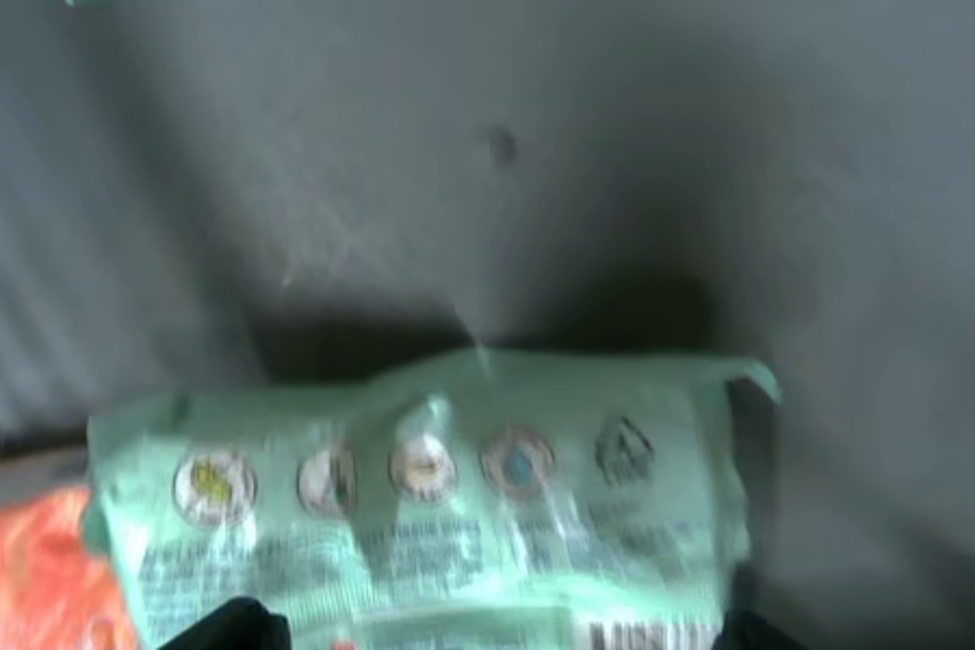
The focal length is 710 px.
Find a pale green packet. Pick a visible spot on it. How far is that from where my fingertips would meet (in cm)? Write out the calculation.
Where the fingertips would meet: at (484, 640), depth ~ 9.5 cm
Pale green packet: at (477, 508), depth ~ 11.8 cm
Ahead = object depth - fingertip depth = 11.8 - 9.5 = 2.3 cm
Right of the fingertips ~ -0.1 cm
Down from the fingertips ~ -1.4 cm
Distance = sqrt(ahead**2 + right**2 + down**2) = sqrt(2.3**2 + (-0.1)**2 + (-1.4)**2) = 2.7 cm
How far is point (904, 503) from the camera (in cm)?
13.6
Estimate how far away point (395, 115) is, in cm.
11.9
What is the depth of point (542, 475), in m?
0.116
